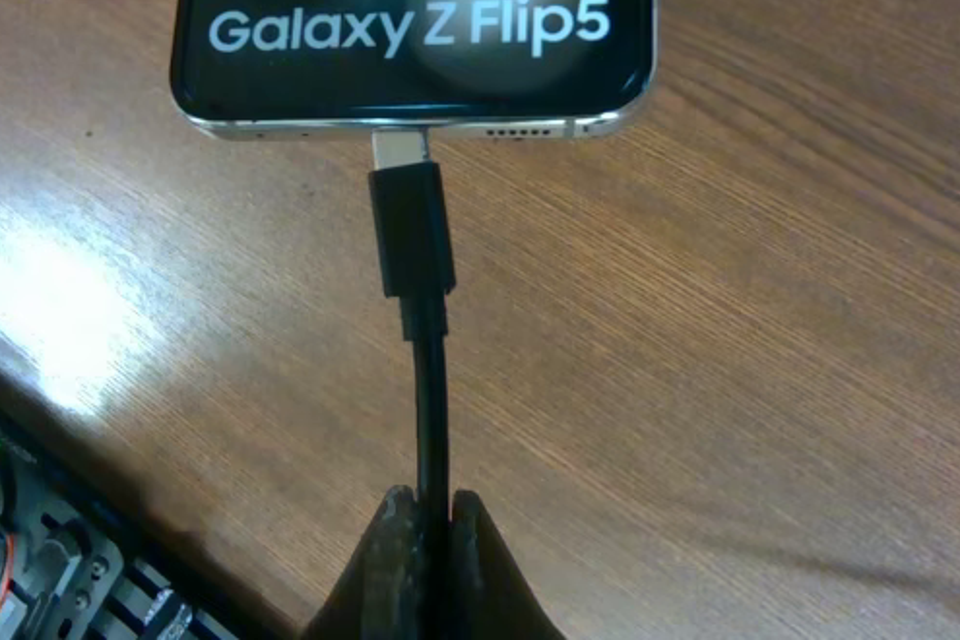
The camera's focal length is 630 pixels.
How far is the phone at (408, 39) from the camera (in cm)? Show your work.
Physical span ≈ 6.8 cm
Endpoints: (175, 39), (654, 39)
Span in pixels = 654 - 175 = 479 px
Distance from the camera = focal length * physical span / span in pixels = 630 * 6.8 / 479 = 8.9 cm
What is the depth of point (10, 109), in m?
0.378
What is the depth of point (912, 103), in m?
0.272
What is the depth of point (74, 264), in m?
0.360
